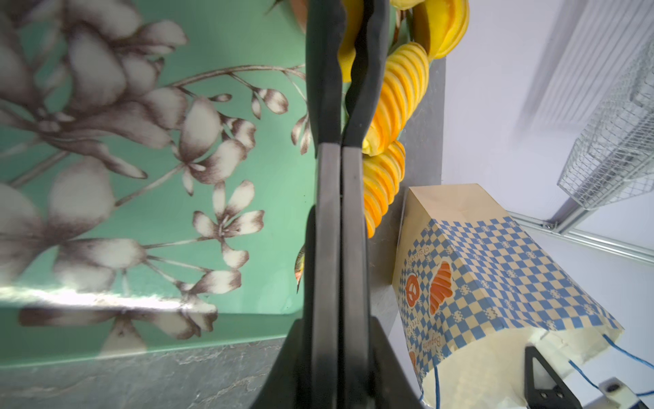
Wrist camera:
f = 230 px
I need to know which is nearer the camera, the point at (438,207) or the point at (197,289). point at (197,289)
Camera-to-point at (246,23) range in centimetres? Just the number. 12.4
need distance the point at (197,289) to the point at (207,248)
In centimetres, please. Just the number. 2.6
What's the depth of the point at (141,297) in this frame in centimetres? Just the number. 12.0
